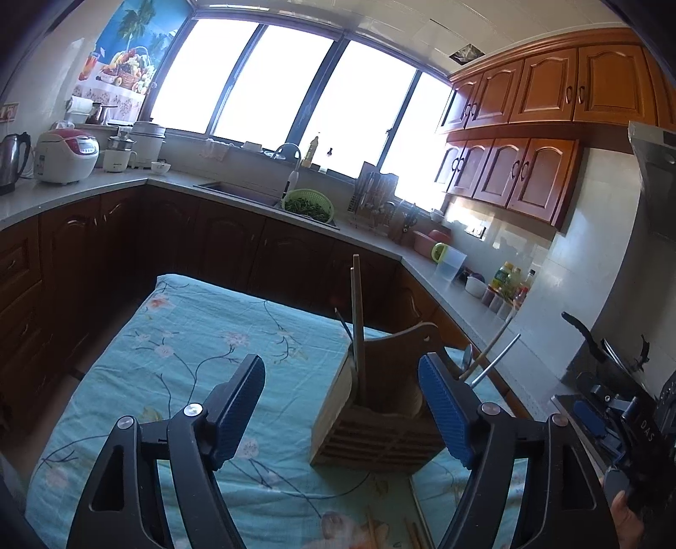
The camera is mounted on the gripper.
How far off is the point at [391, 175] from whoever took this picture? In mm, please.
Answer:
1622
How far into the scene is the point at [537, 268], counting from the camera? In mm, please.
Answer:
1030
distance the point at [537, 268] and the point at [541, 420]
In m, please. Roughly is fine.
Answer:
0.92
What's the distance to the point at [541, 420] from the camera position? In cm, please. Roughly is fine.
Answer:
40
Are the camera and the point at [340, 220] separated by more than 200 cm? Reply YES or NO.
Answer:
NO
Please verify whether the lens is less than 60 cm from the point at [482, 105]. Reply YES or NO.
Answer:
NO
